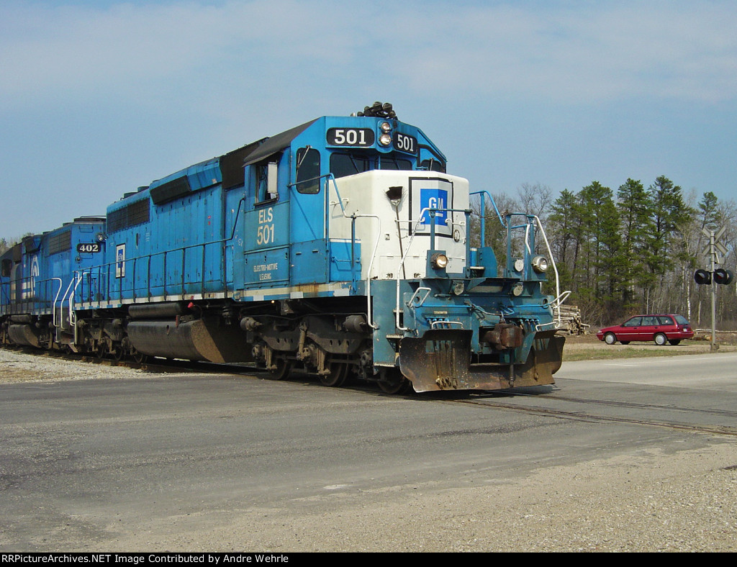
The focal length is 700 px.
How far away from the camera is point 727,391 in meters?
10.7

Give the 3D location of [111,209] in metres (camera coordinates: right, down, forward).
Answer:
(-6.95, -2.01, 19.05)

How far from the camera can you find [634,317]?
31.5 meters

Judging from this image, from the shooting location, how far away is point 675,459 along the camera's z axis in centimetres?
553

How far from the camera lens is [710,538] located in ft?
11.8

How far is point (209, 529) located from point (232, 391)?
6.57 m

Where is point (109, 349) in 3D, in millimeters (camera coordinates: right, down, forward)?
(-6730, 1708, 18281)

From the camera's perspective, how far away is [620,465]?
5324mm

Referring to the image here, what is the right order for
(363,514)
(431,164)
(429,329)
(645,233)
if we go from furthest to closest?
(645,233), (431,164), (429,329), (363,514)

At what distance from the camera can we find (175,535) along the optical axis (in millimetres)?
3762

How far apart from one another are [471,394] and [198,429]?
4.38 m

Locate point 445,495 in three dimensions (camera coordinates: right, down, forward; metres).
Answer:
(0.49, 1.36, 4.53)

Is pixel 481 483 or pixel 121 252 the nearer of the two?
pixel 481 483

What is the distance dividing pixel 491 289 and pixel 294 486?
17.3 feet

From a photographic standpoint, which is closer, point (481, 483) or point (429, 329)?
point (481, 483)

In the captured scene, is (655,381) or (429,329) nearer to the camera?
(429,329)

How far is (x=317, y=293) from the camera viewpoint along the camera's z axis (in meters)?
10.0

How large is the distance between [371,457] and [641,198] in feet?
193

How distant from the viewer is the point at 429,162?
442 inches

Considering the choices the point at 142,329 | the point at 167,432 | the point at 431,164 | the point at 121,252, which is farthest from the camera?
the point at 121,252

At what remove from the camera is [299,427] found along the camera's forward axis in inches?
279

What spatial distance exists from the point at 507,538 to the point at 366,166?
762cm

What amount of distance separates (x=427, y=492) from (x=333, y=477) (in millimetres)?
794
